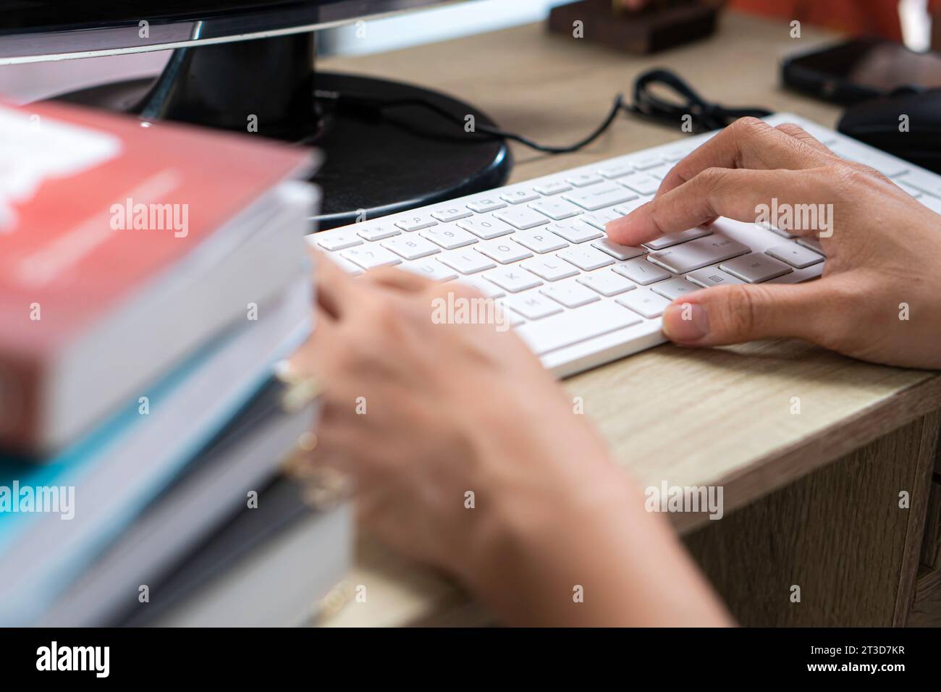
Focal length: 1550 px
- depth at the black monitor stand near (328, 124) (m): 0.783
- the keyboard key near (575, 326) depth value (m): 0.597
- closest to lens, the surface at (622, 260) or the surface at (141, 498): surface at (141, 498)
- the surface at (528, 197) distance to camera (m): 0.687
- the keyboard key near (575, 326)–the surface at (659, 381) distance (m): 0.038
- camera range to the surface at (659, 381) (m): 0.590
